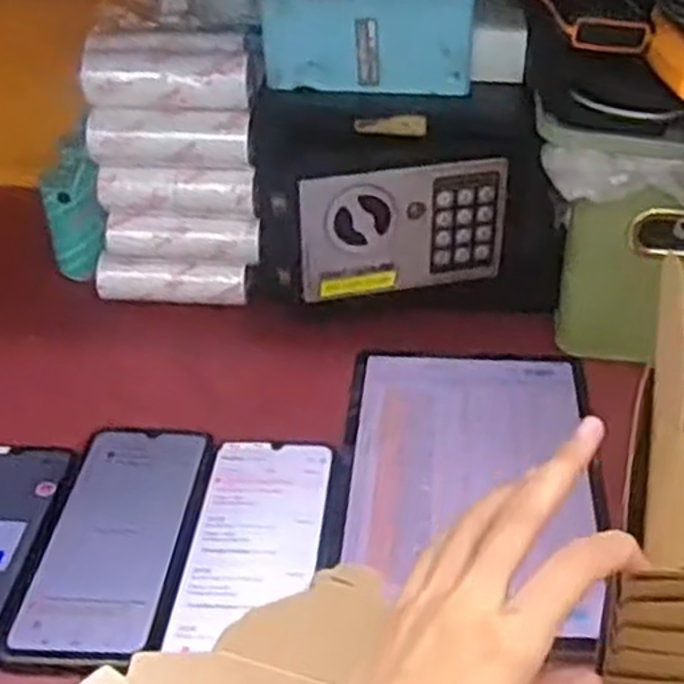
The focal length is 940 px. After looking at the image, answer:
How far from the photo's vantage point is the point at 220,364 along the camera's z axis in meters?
0.707

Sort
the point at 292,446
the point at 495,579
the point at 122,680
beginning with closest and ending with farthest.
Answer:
the point at 495,579, the point at 122,680, the point at 292,446

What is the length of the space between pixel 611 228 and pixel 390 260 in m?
0.158

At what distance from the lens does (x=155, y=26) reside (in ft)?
2.353

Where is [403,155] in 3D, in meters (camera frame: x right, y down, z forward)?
(0.046, -0.138, 0.691)

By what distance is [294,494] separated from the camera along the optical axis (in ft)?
1.889

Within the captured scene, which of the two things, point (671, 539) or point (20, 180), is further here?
point (20, 180)

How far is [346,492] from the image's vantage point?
22.67 inches

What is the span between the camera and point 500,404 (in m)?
0.637

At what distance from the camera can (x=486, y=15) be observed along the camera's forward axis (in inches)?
27.69

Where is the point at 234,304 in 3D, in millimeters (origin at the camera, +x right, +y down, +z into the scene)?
(-82, -30, 743)

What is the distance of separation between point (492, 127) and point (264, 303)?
8.74 inches

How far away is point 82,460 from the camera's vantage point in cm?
60.0

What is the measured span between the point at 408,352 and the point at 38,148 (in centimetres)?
40.2

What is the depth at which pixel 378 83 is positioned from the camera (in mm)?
662

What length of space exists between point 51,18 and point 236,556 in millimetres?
513

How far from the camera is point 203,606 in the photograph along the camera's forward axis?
20.33 inches

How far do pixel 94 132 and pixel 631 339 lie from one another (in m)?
0.401

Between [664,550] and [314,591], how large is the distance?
7.45 inches

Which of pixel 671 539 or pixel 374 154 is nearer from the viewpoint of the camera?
pixel 671 539

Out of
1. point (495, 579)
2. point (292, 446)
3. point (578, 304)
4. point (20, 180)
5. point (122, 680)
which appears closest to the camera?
point (495, 579)

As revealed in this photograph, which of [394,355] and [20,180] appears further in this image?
[20,180]

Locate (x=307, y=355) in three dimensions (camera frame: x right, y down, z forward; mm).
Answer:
(-24, 9, 694)
